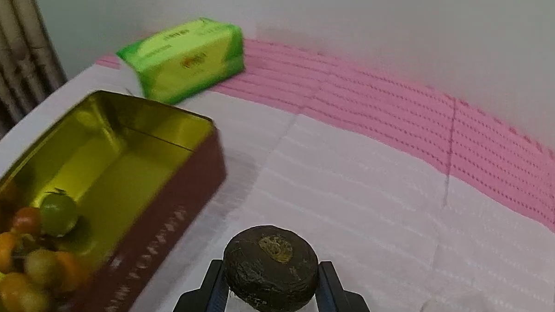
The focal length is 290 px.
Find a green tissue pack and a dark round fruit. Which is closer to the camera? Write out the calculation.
Green tissue pack: at (182, 59), depth ≈ 26.8 cm
Dark round fruit: at (270, 264), depth ≈ 10.3 cm
Comparison: 10.3 < 26.8
Closer: dark round fruit
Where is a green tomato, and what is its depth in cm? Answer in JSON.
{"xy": [59, 216], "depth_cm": 18.1}
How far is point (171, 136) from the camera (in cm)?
24.2
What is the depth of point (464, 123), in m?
0.264
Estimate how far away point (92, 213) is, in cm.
21.2
